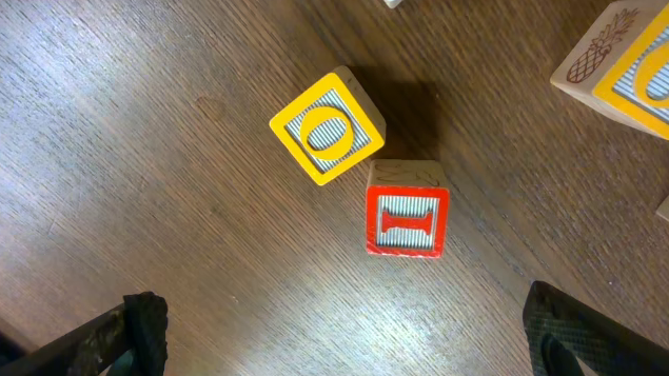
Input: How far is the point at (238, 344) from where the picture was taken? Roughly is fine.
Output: 0.22 m or so.
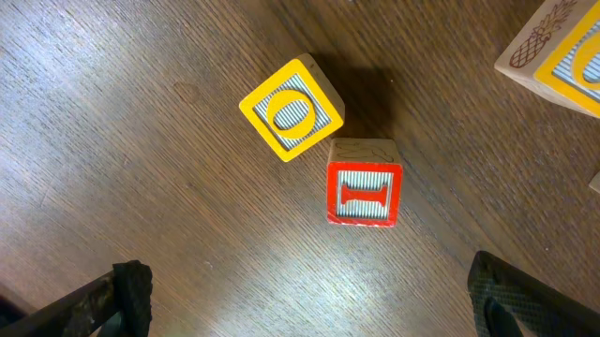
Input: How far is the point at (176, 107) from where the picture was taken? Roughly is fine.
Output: 0.16 m or so.
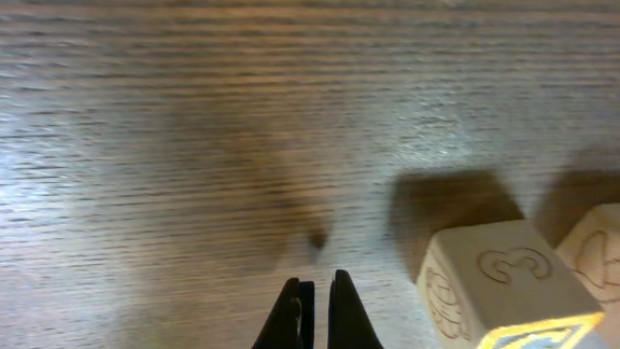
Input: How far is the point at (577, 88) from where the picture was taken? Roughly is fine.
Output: 0.08 m or so.
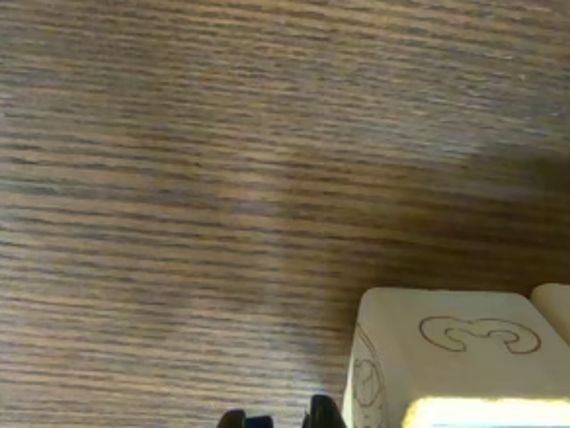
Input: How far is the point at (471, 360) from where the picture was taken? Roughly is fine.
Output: 0.09 m or so.
